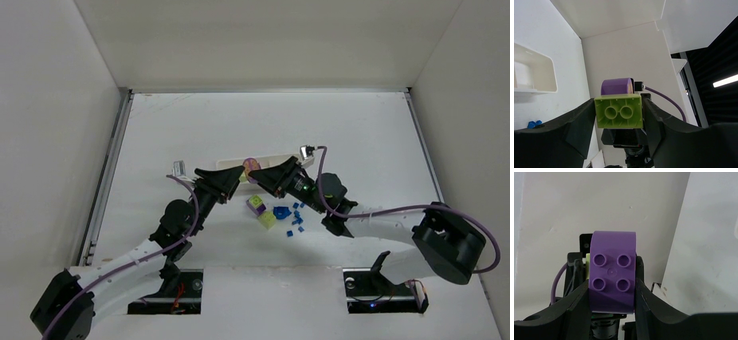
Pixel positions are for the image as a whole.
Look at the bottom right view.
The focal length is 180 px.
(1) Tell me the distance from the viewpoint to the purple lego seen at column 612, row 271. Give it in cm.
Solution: I'd estimate 12.2 centimetres.
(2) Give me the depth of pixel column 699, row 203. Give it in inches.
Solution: Somewhere near 19.7 inches.
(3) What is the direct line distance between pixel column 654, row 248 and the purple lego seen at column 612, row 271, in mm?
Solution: Around 614 millimetres, point to point.
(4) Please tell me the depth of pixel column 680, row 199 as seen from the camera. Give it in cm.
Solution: Around 68.7 centimetres.
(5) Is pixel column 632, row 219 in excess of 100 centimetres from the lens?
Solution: nope
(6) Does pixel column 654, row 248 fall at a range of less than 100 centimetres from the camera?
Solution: yep
